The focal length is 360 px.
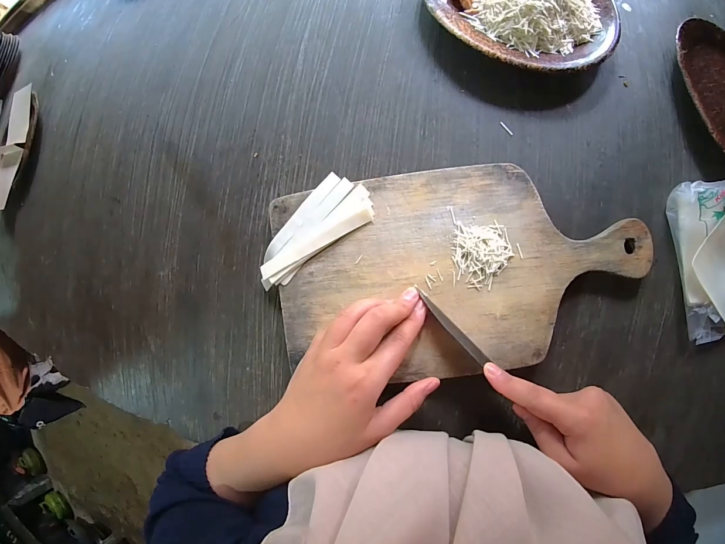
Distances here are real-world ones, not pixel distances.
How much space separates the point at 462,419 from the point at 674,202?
0.910ft

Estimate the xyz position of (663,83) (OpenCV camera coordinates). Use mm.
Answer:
(304, -194, 227)

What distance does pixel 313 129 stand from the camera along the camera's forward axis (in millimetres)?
294

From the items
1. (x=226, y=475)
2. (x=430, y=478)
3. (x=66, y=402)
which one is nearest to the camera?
(x=430, y=478)

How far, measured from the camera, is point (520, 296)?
256 mm

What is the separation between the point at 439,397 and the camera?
11.22 inches

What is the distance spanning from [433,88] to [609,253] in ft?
0.657

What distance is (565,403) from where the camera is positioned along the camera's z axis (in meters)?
0.202

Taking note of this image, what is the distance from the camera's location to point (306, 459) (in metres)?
0.215

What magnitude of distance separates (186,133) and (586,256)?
1.265 feet

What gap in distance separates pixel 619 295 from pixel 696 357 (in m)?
0.132

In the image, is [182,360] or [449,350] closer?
[449,350]

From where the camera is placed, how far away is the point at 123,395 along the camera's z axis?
1.137 feet

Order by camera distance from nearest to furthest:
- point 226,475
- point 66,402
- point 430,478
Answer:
point 430,478 → point 226,475 → point 66,402

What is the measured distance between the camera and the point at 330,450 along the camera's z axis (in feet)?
0.702

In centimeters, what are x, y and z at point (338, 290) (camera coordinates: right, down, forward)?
(-1.9, 1.5, 28.0)

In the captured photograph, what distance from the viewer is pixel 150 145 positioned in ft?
1.070

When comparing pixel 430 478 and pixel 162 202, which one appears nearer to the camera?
pixel 430 478

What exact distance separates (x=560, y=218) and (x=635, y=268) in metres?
0.080

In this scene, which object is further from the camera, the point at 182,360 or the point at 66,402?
the point at 66,402

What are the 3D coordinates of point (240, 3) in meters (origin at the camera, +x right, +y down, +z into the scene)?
(-0.137, -0.305, 0.305)

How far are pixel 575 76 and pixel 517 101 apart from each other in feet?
0.228

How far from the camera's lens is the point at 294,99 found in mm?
297
